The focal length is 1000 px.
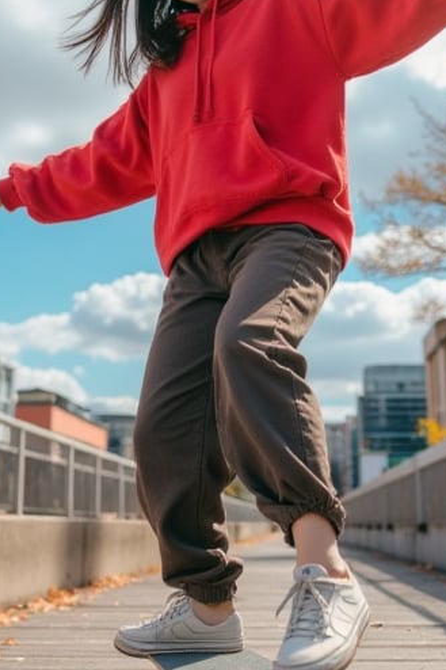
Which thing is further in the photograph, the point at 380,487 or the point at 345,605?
the point at 380,487

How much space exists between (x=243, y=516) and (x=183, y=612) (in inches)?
1867

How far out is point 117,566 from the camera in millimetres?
11650

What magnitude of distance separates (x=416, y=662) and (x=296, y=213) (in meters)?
2.27

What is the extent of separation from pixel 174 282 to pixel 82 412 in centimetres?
6670

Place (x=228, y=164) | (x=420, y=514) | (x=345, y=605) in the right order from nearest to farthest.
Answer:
(x=345, y=605)
(x=228, y=164)
(x=420, y=514)

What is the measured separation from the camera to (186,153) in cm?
299

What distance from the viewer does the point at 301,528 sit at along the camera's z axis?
2.40 meters

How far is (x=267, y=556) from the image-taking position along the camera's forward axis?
2114 centimetres

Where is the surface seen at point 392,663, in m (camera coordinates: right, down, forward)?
(0.70, 1.35, 4.05)

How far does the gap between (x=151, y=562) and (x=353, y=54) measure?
40.7 feet

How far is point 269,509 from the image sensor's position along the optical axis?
2443 millimetres

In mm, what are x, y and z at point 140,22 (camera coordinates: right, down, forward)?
(-279, -1056, 3382)

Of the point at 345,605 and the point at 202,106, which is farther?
the point at 202,106

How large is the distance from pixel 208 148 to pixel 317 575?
1.27 m

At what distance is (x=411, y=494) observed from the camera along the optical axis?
1598 cm

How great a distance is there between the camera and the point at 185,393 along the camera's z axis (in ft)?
9.41

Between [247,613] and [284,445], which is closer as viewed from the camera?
[284,445]

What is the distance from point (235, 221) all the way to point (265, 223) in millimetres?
99

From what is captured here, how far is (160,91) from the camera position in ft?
10.7

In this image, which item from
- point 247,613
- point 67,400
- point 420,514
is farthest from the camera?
point 67,400

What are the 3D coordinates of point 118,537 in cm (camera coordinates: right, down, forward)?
(-124, 241, 1186)
